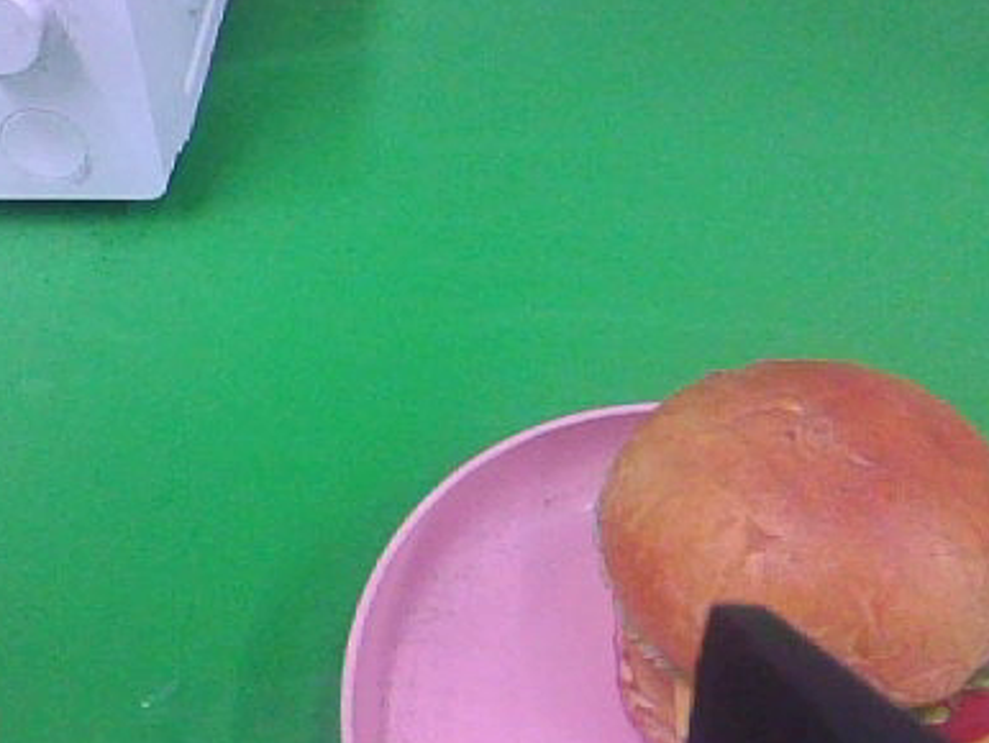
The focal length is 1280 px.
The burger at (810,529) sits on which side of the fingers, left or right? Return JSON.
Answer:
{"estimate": "right"}
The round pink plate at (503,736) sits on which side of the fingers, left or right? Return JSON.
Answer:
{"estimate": "right"}
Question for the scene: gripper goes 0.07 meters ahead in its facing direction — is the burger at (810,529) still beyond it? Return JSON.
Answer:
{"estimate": true}
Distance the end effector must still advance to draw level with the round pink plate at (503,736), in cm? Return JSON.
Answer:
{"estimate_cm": 20.4}
